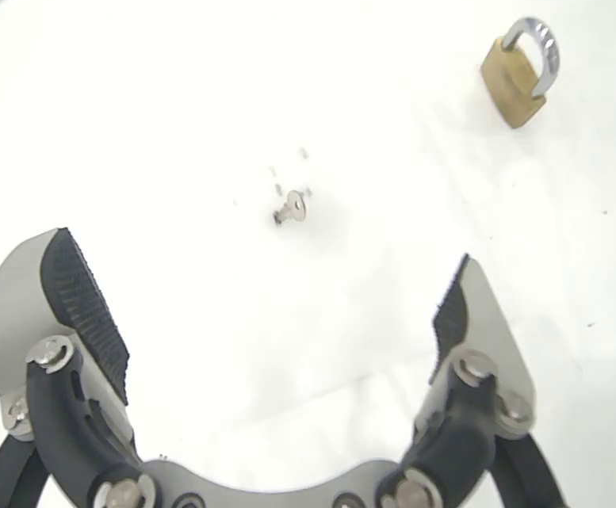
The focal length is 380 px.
1. Need to know how much deeper point (182, 232) is than the brass padlock at (519, 78).
A) 4 inches
B) 2 inches
B
2. Which is more close to camera, the small silver key at (288, 208) or point (34, 139)?
A) point (34, 139)
B) the small silver key at (288, 208)
B
3. Could you estimate how far point (572, 52) is from the camera?
A) 17 inches
B) 9 inches
B
4. Does point (175, 10) fall at a range of less than 15 inches from the camera?
A) Yes
B) No
A
5. Calculate the distance from the small silver key at (288, 208) to point (370, 71).
A) 4 inches
B) 7 inches
C) 21 inches
D) 12 inches
A
6. Compute the norm of the vector from the brass padlock at (519, 78) to point (363, 176).
A) 4 inches
B) 7 inches
A
7. Tell me the distance between the camera and point (545, 417).
A) 9 inches
B) 15 inches
C) 5 inches
D) 3 inches
A
